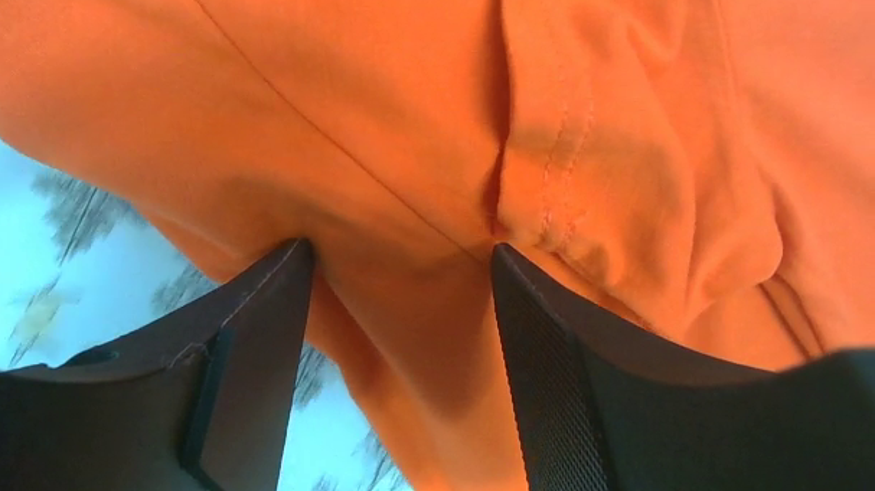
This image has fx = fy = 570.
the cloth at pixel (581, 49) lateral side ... Right
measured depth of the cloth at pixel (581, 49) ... 14.9 cm
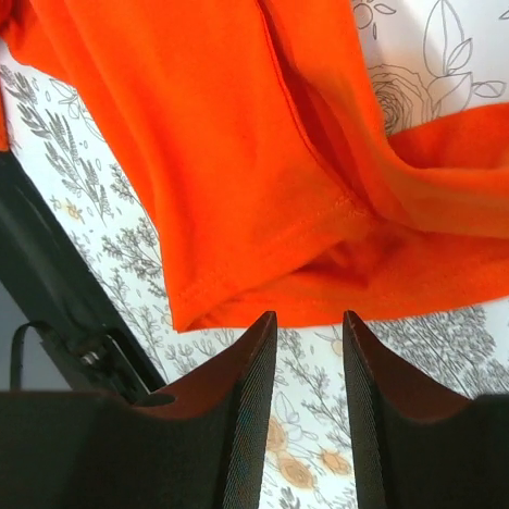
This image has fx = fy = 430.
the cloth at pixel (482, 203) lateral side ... Right
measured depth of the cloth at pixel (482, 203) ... 13.4 cm
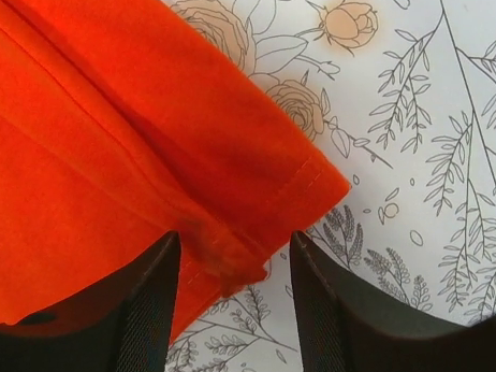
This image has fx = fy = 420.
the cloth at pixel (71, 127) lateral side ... Left
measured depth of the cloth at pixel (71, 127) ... 15.3 cm
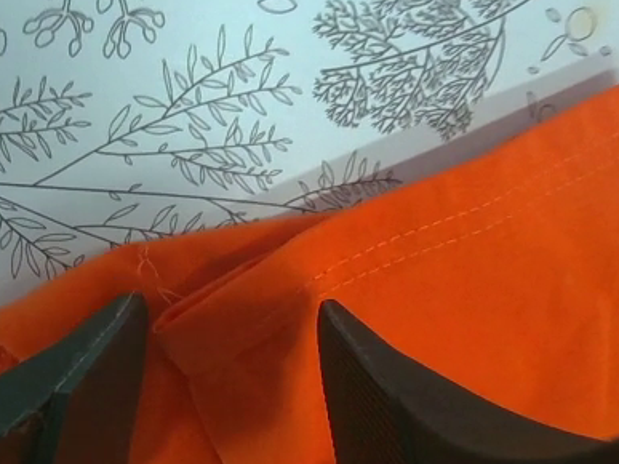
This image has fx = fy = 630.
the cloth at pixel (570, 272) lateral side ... Right
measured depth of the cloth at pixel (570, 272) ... 17.2 cm
